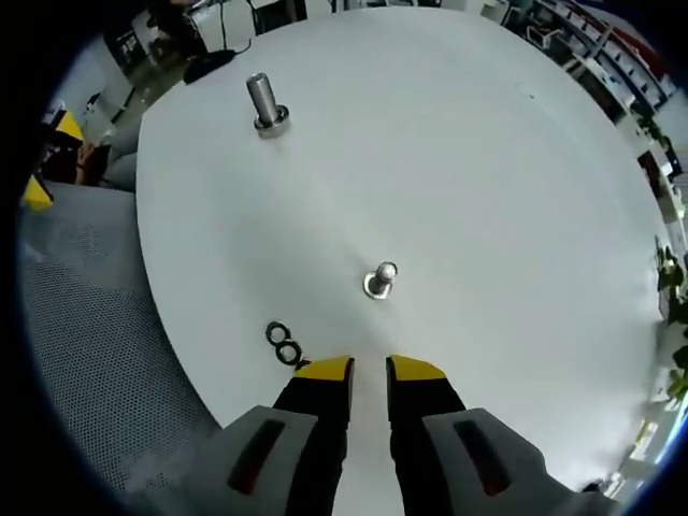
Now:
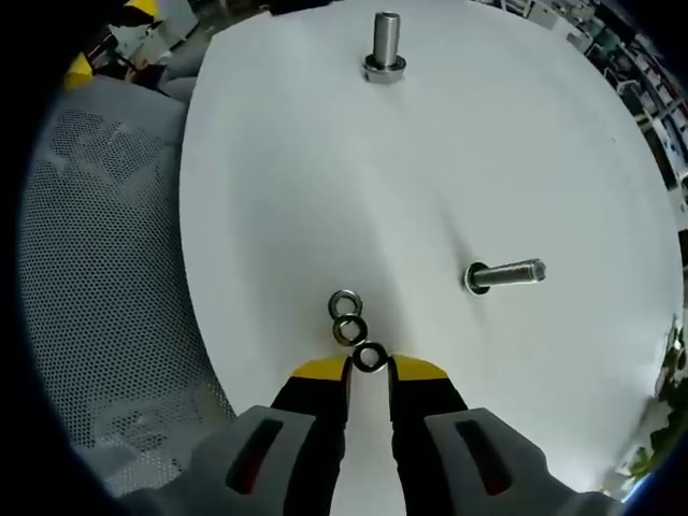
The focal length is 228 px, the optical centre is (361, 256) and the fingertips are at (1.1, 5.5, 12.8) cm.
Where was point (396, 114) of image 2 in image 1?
[287, 163]
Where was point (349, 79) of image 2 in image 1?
[246, 139]
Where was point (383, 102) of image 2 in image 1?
[277, 153]
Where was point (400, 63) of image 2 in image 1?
[283, 114]
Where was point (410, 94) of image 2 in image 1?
[298, 138]
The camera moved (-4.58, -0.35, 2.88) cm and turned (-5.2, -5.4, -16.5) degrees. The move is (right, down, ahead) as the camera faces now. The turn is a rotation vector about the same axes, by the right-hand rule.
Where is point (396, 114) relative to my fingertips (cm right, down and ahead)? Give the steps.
In image 1: (287, 163)
Lens distortion: too large to triangulate
Depth ~ 14.5 cm
Right of the camera ~ 2.6 cm
Down from the camera ~ -10.6 cm
Offset = (right, down, depth) - fingertips = (2.6, -10.6, 14.5) - (1.1, 5.5, 12.8) = (1.5, -16.1, 1.7) cm
Would closing now pinch that exact spot? no
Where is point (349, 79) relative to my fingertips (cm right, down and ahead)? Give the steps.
In image 1: (246, 139)
Lens distortion: too large to triangulate
Depth ~ 15.3 cm
Right of the camera ~ -1.0 cm
Down from the camera ~ -15.4 cm
Offset = (right, down, depth) - fingertips = (-1.0, -15.4, 15.3) - (1.1, 5.5, 12.8) = (-2.1, -20.9, 2.5) cm
Would closing now pinch that exact spot? no
